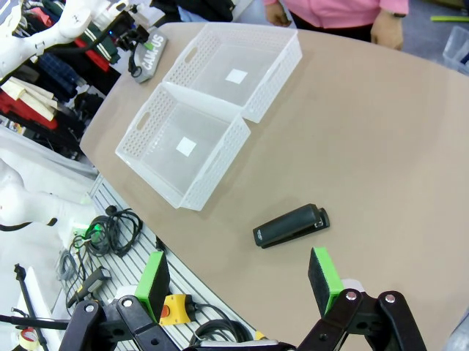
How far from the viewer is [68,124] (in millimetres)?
2447

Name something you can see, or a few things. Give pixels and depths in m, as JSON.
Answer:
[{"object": "pouch", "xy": [152, 57], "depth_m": 0.797}, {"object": "stapler", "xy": [291, 224], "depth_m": 0.383}]

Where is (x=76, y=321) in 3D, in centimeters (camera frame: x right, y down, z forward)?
(-5.9, 5.3, 7.8)

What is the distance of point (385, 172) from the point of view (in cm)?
38.3

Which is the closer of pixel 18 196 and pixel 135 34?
pixel 18 196

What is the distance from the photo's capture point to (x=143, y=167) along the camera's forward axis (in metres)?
0.62

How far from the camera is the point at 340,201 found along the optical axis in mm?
406

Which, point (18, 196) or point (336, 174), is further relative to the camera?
point (18, 196)

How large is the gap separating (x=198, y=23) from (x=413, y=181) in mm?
807

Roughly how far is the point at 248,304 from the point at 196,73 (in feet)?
1.89

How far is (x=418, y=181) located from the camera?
0.35 meters

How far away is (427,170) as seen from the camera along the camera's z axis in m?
0.35

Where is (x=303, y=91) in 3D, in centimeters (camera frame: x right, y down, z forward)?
(13.9, -18.3, 50.7)

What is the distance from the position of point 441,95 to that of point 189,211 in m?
0.55

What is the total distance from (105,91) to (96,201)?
130.3cm

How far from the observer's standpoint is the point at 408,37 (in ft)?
4.36

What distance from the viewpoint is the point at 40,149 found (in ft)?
6.09

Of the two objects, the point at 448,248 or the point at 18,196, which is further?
the point at 18,196
